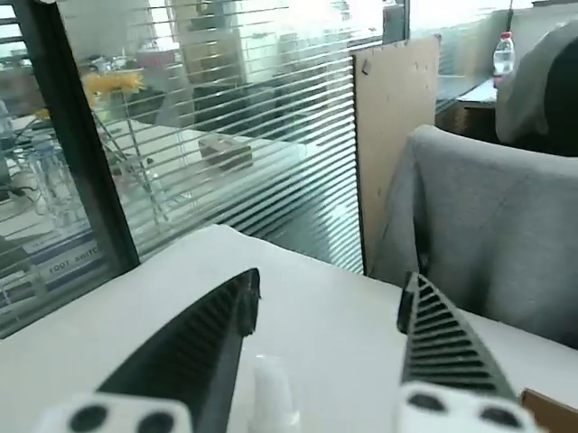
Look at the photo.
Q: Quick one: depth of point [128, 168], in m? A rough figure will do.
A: Maybe 0.69m.
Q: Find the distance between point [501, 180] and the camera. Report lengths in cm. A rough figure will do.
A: It's roughly 46cm from the lens.
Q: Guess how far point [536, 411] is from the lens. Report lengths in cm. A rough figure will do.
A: Roughly 35cm from the viewpoint.
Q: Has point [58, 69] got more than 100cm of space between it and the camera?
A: Nope
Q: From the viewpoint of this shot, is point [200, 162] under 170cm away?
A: Yep
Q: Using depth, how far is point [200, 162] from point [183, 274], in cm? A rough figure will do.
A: Straight line: 24cm.
